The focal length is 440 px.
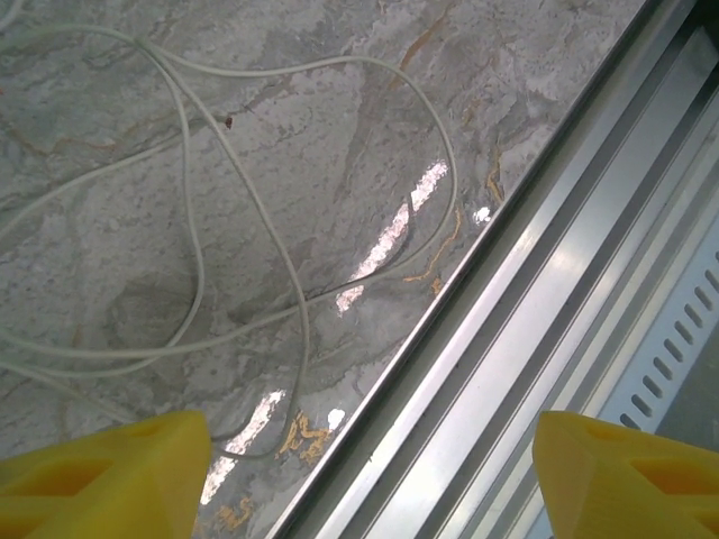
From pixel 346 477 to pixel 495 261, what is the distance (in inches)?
3.94

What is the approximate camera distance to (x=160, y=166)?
0.13 metres

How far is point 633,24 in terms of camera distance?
0.19 m

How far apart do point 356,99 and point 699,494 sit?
0.14 metres

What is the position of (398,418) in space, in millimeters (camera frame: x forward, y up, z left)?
(166, -56, -13)

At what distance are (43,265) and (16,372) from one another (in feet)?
0.10

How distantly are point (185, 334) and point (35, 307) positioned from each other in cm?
4.1

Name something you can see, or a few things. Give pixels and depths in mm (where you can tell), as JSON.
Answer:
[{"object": "loose whitish cable", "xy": [192, 213]}, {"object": "metal rail", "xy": [538, 313], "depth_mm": 186}]

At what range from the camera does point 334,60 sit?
0.483ft

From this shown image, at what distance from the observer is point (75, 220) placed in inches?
4.91

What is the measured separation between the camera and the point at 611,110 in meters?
0.19

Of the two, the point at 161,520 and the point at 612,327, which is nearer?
the point at 161,520

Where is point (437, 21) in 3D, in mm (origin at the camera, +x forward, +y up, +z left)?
(160, 91, -27)

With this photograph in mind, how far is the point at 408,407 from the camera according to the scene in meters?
0.17

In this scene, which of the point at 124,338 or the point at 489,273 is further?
the point at 489,273

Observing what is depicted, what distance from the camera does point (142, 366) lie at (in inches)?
5.14

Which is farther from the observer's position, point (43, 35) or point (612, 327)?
point (612, 327)

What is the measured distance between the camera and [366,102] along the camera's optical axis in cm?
15.3
